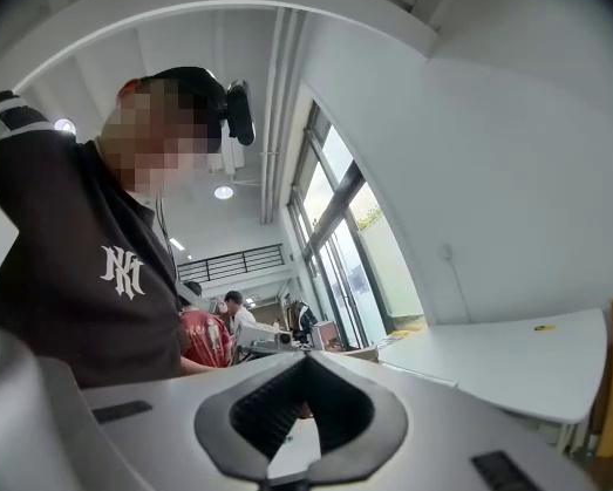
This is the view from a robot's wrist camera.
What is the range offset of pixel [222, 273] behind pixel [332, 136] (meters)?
roughly 2.96 m

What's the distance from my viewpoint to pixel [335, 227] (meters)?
roughly 3.29 m

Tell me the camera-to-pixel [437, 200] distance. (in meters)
roughly 1.12 m

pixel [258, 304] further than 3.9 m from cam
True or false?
true

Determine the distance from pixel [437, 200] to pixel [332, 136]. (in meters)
roughly 2.48 m

